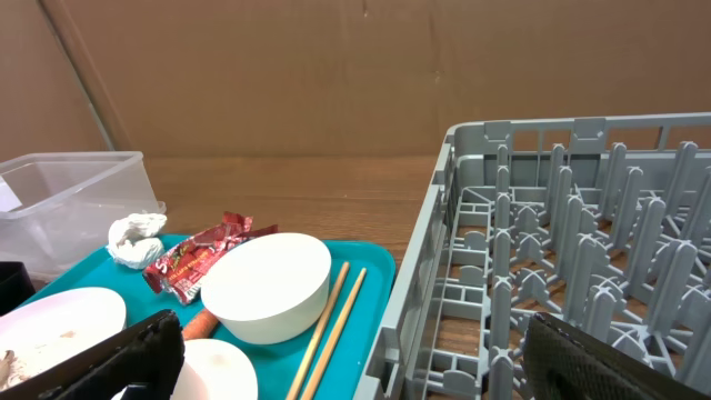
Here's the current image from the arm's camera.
### Turned upside down by a half turn, would the image show the carrot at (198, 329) in its left half?
no

### Swiping the carrot toward the gripper: right or left, from the camera's view?
right

### Suppose a camera move to centre the white plate at (80, 315) is too small. Which side of centre will the white plate at (80, 315) still be on, left or right?
left

### Would turning the camera left swing it away from or toward the white plate at (80, 315)?
toward

